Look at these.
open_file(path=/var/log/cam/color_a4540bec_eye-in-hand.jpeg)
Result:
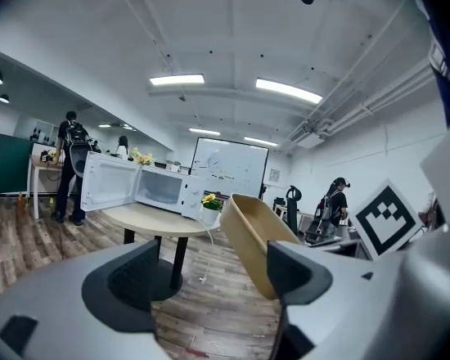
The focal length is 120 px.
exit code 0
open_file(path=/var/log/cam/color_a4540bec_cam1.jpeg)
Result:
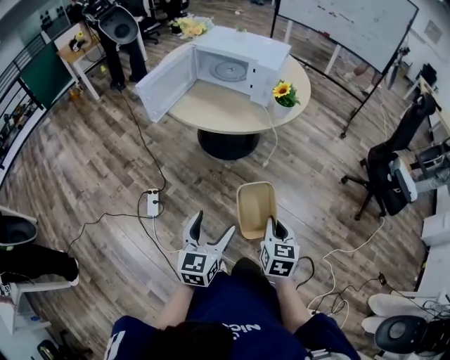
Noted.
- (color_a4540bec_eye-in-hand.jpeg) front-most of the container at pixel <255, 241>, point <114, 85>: The container at pixel <255, 241>.
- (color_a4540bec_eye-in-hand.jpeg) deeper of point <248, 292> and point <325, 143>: Point <325, 143>.
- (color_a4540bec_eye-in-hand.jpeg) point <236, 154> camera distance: 6.5 ft.
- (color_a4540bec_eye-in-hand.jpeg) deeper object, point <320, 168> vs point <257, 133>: Point <257, 133>.
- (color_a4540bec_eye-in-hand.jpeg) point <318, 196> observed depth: 10.9 ft.
